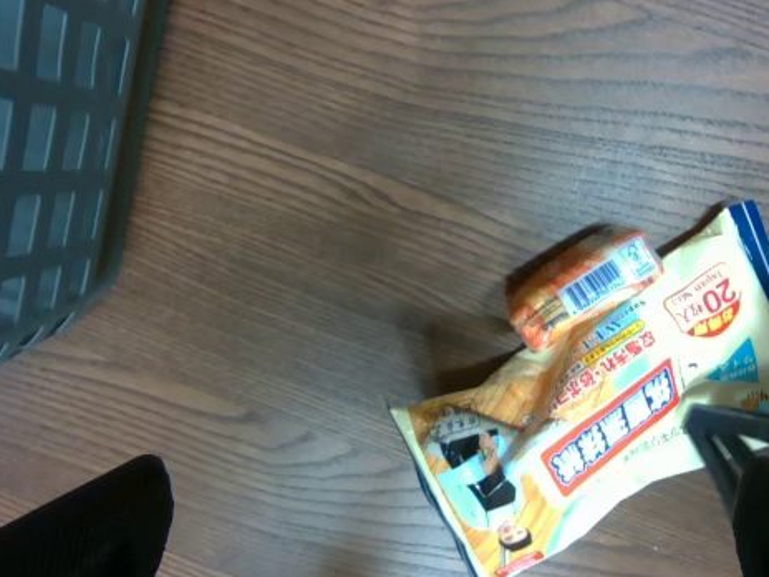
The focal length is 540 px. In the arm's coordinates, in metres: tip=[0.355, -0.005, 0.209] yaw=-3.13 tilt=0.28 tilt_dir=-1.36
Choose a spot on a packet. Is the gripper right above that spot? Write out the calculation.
Packet: pixel (703, 342)
Going straight down, the gripper lands at: (464, 287)
Error right in the picture ≈ 0.125 m
Error up in the picture ≈ -0.021 m
Picture right, in the arm's axes = (cos(yaw), sin(yaw)) = (cos(-3.13), sin(-3.13)) = (-1.000, -0.012)
Picture up, in the arm's axes = (-sin(yaw), cos(yaw)) = (0.012, -1.000)
Move = error right × picture right + error up × picture up = 0.125 × (-1.000, -0.012) + (-0.021) × (0.012, -1.000) = (-0.125, 0.019) m
New position = tip + move = (0.355, -0.005) + (-0.125, 0.019) = (0.230, 0.014) m
Distance to move = √((-0.125)² + 0.019²) = 0.126 m
Lined up (within 0.02 m)? 0.126 ≥ 0.02, so no
